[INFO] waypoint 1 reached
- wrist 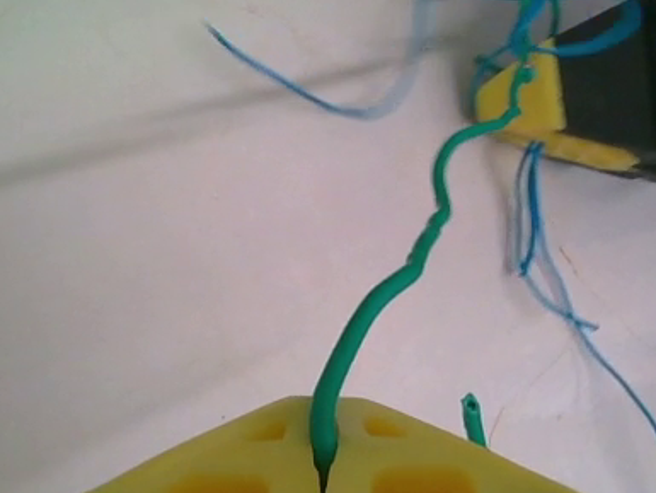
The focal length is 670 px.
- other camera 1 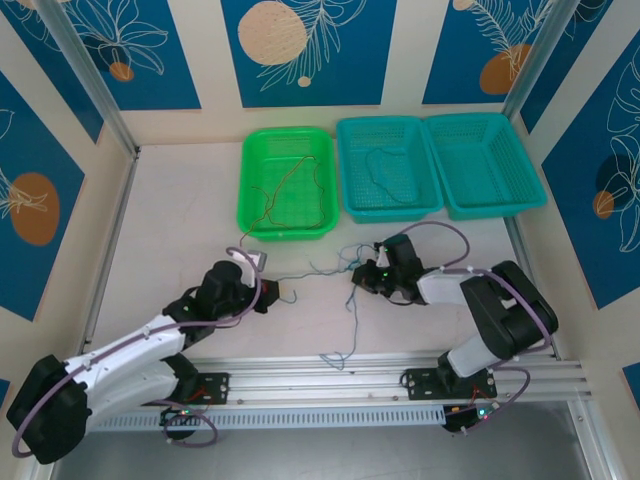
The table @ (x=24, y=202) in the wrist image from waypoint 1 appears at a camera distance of 17.5 cm.
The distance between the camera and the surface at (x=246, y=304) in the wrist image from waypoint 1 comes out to 20.3 cm.
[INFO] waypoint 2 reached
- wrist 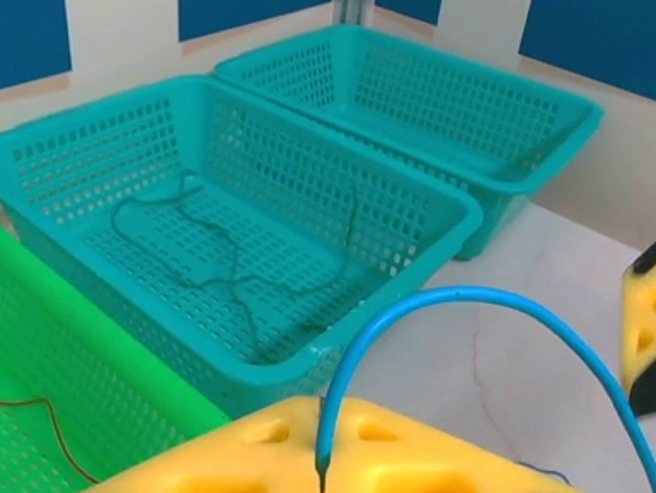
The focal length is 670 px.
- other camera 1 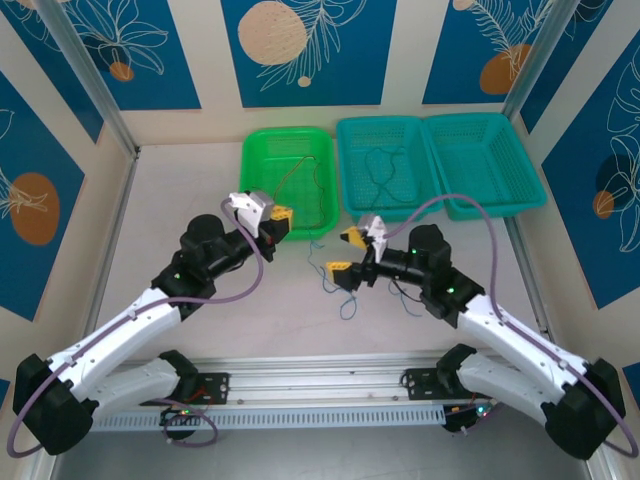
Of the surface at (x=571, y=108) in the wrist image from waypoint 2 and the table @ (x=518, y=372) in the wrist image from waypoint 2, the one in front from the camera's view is the table @ (x=518, y=372) in the wrist image from waypoint 2.
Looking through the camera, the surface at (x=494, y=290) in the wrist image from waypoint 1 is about 26.1 cm away.
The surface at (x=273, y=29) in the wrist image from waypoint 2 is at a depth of 78.3 cm.
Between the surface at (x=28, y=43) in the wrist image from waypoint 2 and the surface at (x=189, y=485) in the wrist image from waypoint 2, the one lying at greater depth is the surface at (x=28, y=43) in the wrist image from waypoint 2.
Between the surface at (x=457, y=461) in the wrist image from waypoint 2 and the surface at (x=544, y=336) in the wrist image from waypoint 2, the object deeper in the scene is the surface at (x=544, y=336) in the wrist image from waypoint 2.
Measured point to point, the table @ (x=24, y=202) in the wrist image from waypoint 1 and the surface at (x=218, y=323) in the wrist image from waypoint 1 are 6.3 cm apart.
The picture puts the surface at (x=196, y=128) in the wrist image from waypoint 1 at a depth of 20.9 cm.
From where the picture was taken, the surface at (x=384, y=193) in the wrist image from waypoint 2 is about 56.7 cm away.
